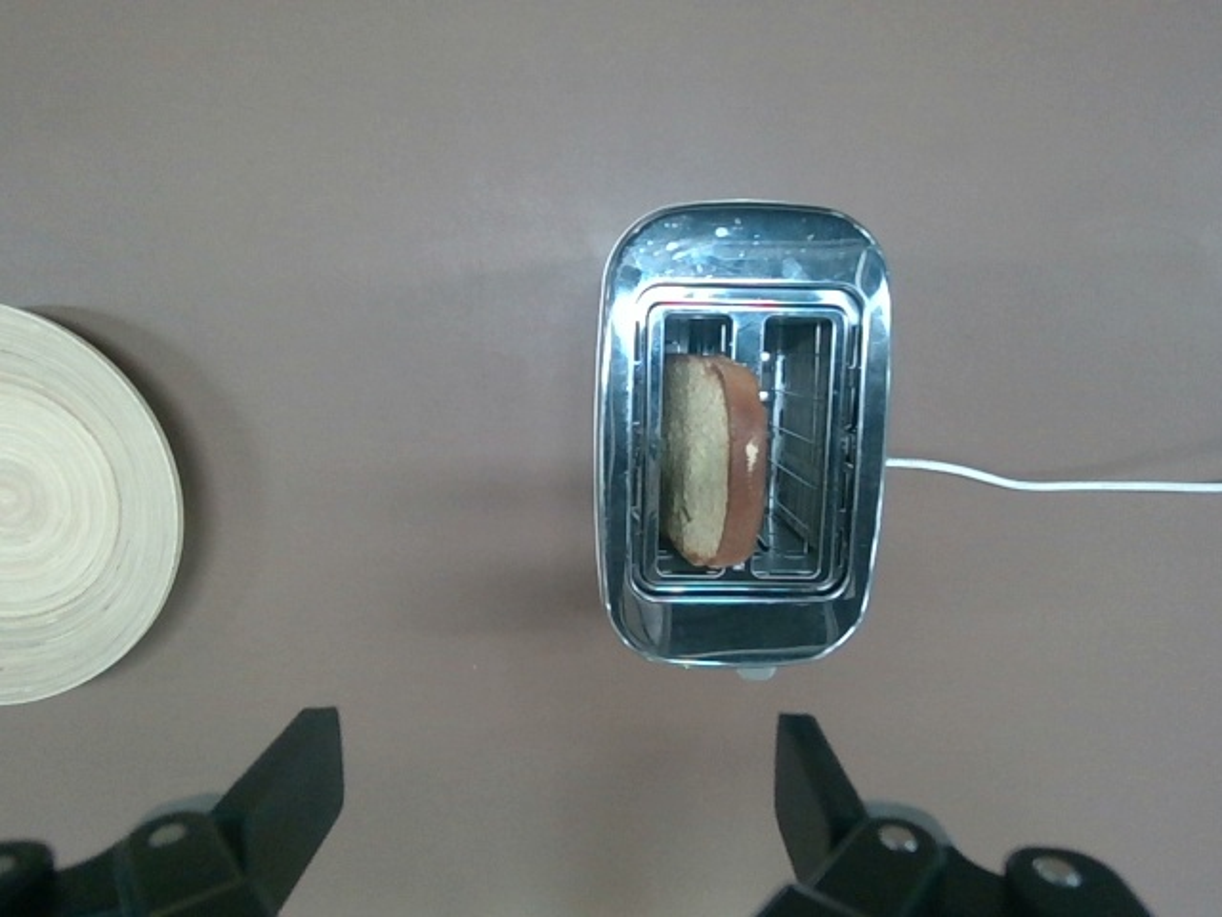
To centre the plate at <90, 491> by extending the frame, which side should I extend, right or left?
Left.
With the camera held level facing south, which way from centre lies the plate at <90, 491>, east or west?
East.
